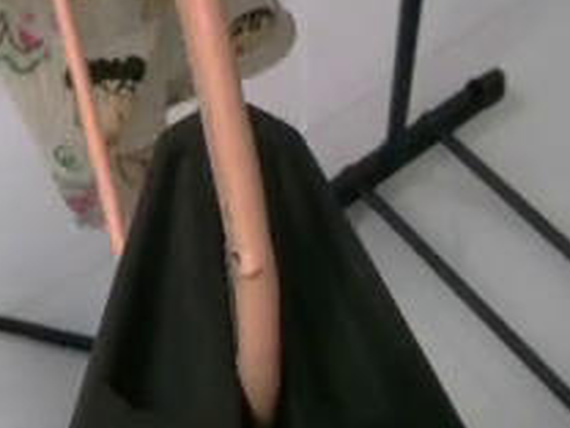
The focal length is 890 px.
| estimated depth of pixel column 557, row 286 | 1.22 m |
| pixel column 327, row 50 depth | 1.39 m |
| lens-to-pixel column 549, row 193 distance | 1.28 m |
| pixel column 489, row 234 → pixel column 491, row 308 length | 0.11 m |
